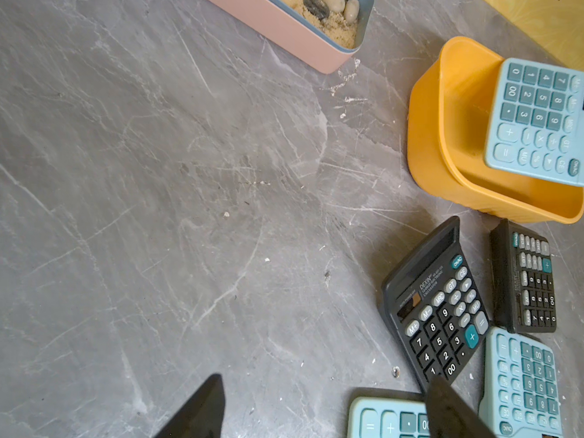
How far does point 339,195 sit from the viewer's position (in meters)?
0.295

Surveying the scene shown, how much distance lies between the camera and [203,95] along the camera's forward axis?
26.8cm

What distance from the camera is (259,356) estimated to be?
0.805 feet

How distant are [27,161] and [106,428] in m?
0.178

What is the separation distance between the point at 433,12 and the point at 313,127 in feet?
0.878

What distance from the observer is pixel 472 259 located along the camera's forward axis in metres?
0.342

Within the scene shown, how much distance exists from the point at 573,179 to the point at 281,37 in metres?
0.349

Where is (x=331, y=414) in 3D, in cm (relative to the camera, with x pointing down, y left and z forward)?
(16.2, -3.6, 25.5)

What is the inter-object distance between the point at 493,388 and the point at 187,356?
0.312 metres

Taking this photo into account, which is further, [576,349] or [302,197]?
[576,349]

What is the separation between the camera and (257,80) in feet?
0.943

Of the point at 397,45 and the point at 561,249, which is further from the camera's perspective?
the point at 561,249

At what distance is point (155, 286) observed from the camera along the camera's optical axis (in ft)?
0.762

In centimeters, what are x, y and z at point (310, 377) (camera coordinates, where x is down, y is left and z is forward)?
(13.0, -1.8, 25.5)

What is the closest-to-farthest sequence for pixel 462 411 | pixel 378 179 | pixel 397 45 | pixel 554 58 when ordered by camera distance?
1. pixel 462 411
2. pixel 378 179
3. pixel 397 45
4. pixel 554 58

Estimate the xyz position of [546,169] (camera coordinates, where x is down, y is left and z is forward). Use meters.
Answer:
(-0.052, -0.289, 0.306)

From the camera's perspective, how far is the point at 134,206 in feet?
0.777

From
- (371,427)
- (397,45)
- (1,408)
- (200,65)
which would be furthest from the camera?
(397,45)

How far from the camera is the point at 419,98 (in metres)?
0.319

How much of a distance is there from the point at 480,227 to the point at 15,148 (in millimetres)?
453

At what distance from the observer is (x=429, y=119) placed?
0.966ft

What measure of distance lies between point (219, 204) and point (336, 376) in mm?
178

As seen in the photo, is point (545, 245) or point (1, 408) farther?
point (545, 245)
